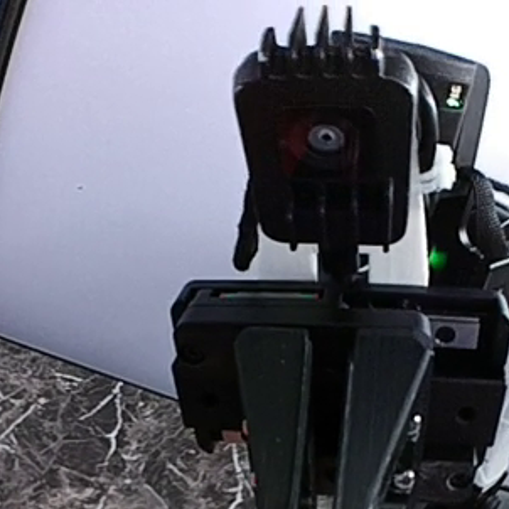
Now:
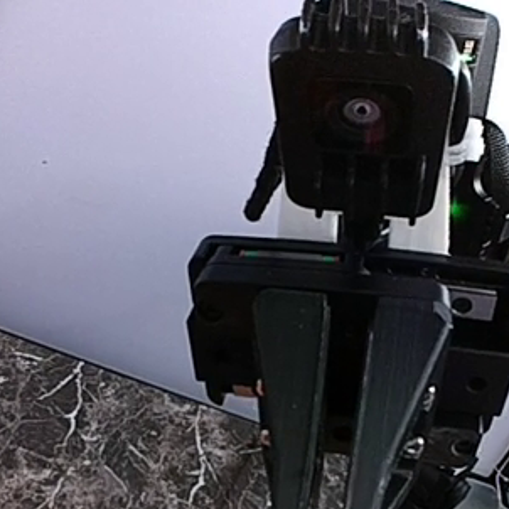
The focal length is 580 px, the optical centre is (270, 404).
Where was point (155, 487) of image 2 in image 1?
[195, 505]
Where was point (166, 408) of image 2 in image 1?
hidden
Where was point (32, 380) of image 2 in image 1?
[73, 400]
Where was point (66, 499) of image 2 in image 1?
out of view
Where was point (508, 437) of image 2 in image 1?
out of view
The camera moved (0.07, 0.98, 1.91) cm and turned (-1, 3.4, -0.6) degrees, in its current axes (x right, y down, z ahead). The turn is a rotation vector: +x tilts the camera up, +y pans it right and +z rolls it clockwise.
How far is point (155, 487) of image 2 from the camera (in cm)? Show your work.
Same point in image 1: (195, 505)
Lens distortion: small
Without the rotation = (195, 505) rotated by (1, -3.4, 0.6) degrees = (159, 495)
Shift in y = 495 − 487 = 8 px, too small to triangulate
Depth ≈ 62.0 cm
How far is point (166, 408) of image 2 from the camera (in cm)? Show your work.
Same point in image 1: hidden, so can't triangulate
Depth ≈ 75.3 cm
